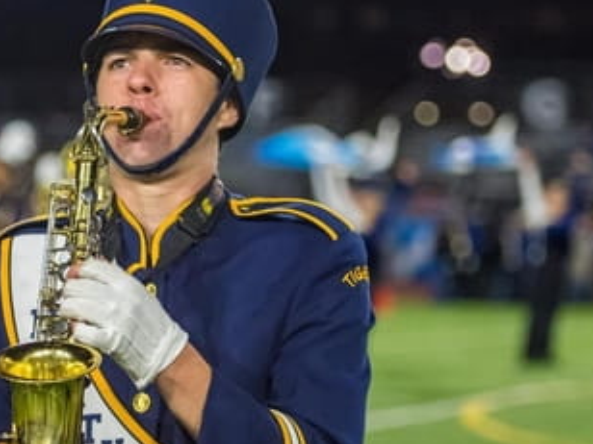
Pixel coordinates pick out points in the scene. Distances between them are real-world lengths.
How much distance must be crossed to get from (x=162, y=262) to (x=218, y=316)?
0.40ft

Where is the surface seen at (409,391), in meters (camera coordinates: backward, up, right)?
(-16.20, -1.42, 0.94)

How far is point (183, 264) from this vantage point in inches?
112

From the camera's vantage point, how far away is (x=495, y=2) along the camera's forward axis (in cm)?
5297

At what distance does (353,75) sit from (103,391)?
52540 millimetres

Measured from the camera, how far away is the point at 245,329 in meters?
2.77

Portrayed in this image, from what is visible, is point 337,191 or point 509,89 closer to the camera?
point 337,191

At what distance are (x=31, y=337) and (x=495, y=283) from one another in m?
27.8

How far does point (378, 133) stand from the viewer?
35767 mm

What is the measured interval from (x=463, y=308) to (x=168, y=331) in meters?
26.2

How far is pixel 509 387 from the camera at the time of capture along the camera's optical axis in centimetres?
1671

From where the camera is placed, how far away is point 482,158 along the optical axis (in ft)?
110

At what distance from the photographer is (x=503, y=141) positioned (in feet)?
111

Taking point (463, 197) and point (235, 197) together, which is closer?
point (235, 197)

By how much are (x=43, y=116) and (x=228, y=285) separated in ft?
116

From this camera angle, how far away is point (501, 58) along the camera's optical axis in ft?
178

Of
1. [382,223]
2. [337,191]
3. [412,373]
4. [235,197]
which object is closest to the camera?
[235,197]

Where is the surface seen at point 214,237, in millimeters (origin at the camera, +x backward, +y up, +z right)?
(-2875, -23, -123)

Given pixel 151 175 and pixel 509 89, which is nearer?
pixel 151 175

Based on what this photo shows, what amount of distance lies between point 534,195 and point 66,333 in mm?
19630

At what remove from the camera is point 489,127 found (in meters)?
36.1

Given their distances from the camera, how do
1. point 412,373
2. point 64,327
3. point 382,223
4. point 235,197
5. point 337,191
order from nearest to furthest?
point 64,327, point 235,197, point 412,373, point 337,191, point 382,223

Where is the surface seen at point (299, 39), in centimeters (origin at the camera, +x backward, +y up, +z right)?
(-5475, 519, 7)
